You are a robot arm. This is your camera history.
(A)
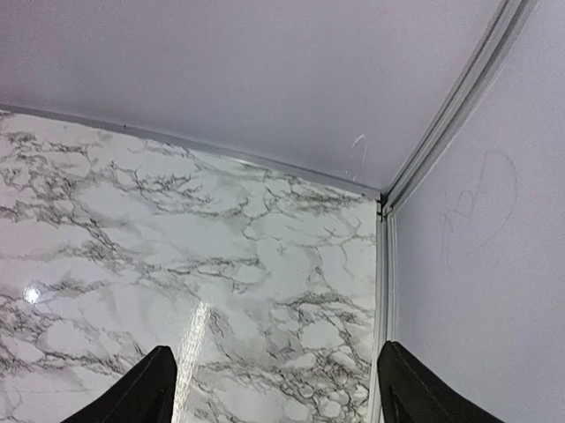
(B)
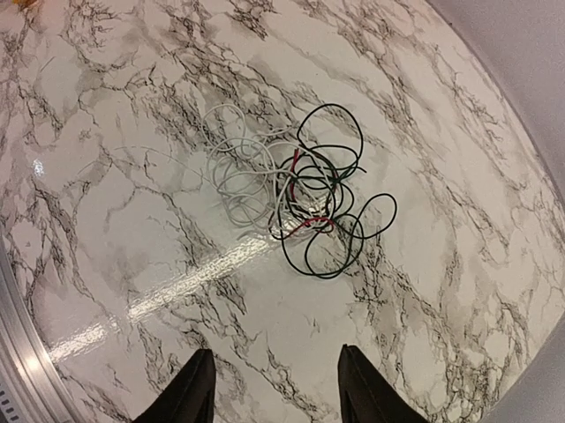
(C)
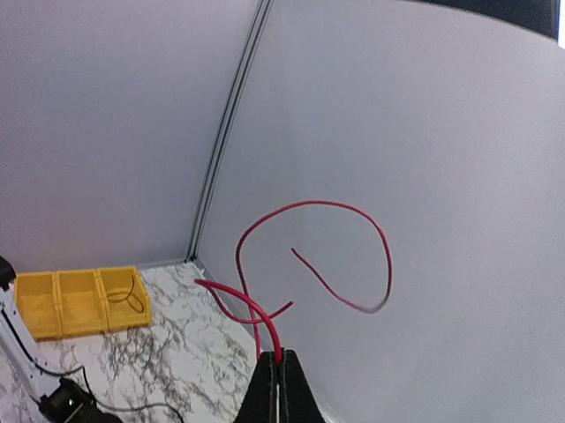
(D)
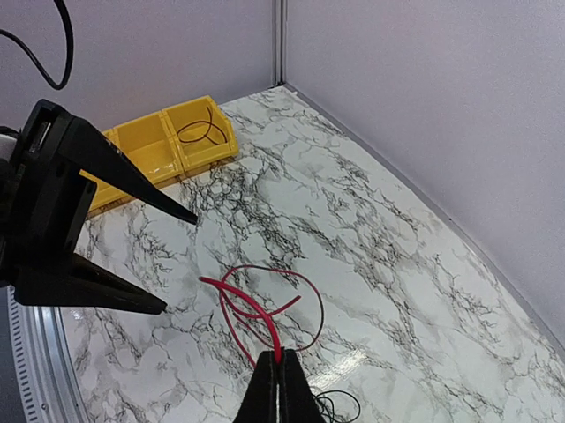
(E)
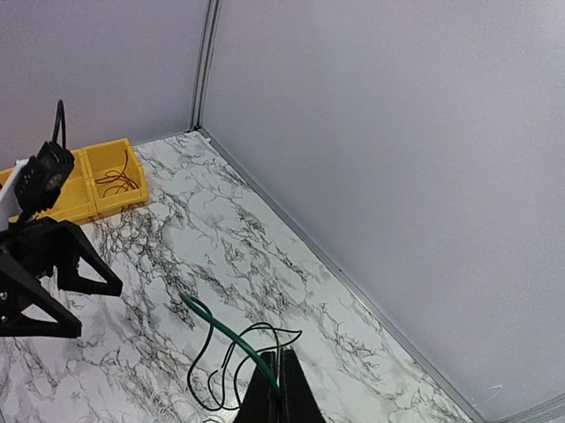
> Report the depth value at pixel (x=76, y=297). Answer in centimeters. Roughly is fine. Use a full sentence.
Pixel (x=76, y=297) appears at a camera distance of 46 cm.
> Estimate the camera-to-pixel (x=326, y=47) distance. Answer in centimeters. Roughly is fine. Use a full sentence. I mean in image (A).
Relative to the camera, pixel (x=326, y=47) sits at a depth of 37 cm.
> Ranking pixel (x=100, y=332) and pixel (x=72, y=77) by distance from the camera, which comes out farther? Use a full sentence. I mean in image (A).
For pixel (x=100, y=332) versus pixel (x=72, y=77), the deeper object is pixel (x=72, y=77).
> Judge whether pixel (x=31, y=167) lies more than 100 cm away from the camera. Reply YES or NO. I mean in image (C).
NO
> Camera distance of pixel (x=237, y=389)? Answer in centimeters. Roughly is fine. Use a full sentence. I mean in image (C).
Pixel (x=237, y=389) sits 65 cm from the camera.
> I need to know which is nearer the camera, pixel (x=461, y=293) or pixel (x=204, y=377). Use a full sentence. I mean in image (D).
The nearer to the camera, of pixel (x=461, y=293) and pixel (x=204, y=377), is pixel (x=204, y=377).
